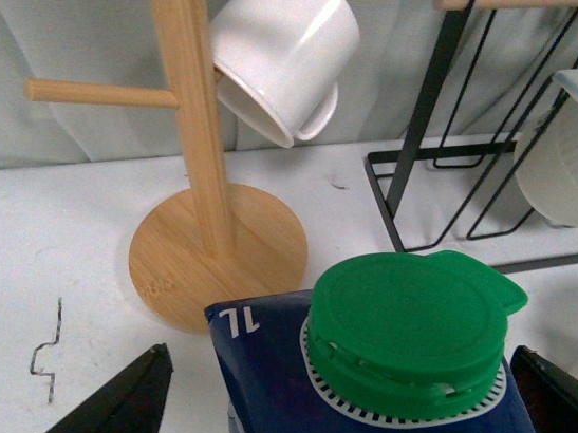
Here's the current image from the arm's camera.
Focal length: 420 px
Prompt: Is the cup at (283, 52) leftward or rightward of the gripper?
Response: left

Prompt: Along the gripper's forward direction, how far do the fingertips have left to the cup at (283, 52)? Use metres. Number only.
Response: 0.137

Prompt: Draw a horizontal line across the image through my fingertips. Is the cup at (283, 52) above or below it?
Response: above

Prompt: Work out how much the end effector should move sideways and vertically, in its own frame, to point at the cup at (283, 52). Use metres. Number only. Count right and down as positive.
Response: -0.013, -0.056

